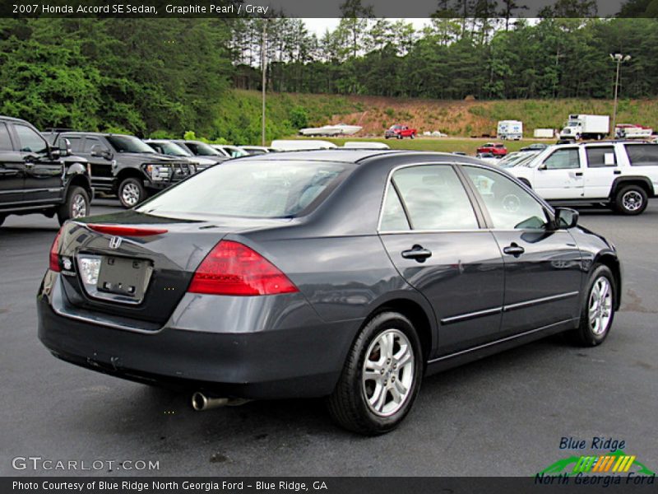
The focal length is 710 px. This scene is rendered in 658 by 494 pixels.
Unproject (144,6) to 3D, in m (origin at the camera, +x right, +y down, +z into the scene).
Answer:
(-12.78, -16.60, 49.47)

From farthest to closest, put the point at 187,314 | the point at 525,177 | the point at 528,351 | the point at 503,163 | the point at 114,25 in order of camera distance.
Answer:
1. the point at 114,25
2. the point at 503,163
3. the point at 525,177
4. the point at 528,351
5. the point at 187,314

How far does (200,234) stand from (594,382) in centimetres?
297

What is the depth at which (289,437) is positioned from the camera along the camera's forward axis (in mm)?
3818

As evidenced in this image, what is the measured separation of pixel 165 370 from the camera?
338 cm

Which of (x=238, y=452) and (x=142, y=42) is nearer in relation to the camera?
(x=238, y=452)

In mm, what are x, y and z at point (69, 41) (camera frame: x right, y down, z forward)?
(-14706, -11629, 40500)

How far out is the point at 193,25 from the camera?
5531cm

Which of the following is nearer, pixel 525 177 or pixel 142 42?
pixel 525 177

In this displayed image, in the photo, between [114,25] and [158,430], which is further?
[114,25]

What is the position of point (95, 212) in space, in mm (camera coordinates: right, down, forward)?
(-5781, -867, 17719)

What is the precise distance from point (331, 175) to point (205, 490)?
73.6 inches

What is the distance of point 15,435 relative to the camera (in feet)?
12.5

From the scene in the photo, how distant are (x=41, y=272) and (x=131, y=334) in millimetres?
6053

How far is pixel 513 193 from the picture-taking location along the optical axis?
5.18 metres

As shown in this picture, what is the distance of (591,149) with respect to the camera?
1877cm

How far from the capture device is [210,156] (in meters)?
22.4

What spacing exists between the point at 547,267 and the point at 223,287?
8.91ft

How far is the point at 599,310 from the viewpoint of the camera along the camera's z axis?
5.86 metres

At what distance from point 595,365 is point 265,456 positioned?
2876 millimetres

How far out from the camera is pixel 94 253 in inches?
147

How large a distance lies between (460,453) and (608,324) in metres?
2.94

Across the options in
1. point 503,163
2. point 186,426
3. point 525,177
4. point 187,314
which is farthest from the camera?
point 503,163
